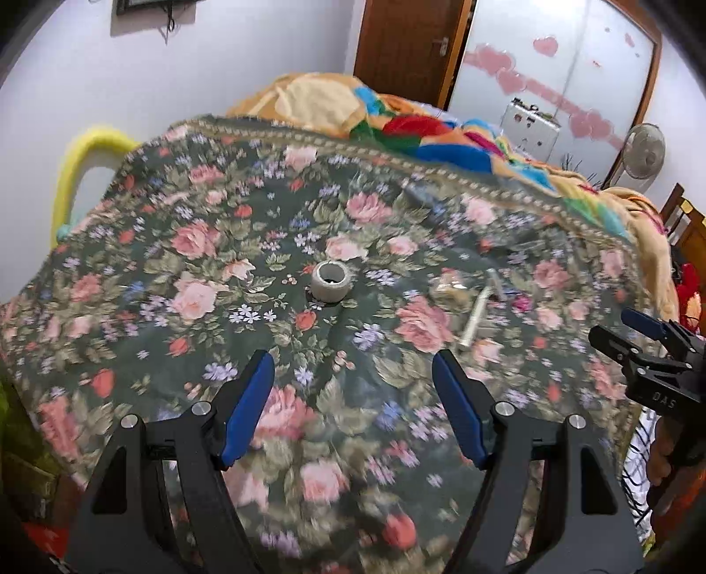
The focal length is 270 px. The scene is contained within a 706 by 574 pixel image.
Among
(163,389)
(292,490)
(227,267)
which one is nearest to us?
(292,490)

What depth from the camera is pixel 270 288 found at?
0.846 ft

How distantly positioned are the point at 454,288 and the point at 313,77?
0.582m

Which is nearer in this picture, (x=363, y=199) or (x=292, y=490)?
(x=292, y=490)

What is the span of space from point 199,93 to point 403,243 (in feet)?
4.022

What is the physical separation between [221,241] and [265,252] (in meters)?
0.054

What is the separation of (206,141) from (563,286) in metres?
0.608

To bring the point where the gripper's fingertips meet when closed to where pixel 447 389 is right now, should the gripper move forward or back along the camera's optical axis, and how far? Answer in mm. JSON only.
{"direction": "back", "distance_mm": 34}

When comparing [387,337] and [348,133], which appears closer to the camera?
[387,337]

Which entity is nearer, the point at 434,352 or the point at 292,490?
the point at 292,490

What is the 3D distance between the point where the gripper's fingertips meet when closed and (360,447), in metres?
0.092

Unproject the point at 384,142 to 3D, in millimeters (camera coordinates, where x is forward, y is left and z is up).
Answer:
(467, -58, 274)

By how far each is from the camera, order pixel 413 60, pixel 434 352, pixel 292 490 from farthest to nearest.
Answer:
pixel 413 60 → pixel 434 352 → pixel 292 490

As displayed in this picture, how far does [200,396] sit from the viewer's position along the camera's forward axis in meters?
0.179

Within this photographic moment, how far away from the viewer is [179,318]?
0.715ft

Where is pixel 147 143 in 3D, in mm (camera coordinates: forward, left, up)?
(334, 375, 258)

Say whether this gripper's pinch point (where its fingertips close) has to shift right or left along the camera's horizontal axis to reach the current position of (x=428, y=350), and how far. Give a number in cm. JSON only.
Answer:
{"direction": "right", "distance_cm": 6.7}

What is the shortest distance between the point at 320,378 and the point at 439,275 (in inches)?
6.69

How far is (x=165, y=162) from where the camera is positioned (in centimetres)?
33.3

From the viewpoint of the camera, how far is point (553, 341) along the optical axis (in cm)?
25.1

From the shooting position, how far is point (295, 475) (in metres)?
0.151

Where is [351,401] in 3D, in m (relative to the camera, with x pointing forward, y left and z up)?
(0.194, 0.002, -0.089)

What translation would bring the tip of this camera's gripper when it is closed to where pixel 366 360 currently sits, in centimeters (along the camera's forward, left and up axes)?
(8.8, -1.0, -2.7)

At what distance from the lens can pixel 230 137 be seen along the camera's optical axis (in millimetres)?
389

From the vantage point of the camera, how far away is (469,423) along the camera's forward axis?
73 mm

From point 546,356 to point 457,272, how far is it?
0.145 m

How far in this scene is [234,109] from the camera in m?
0.451
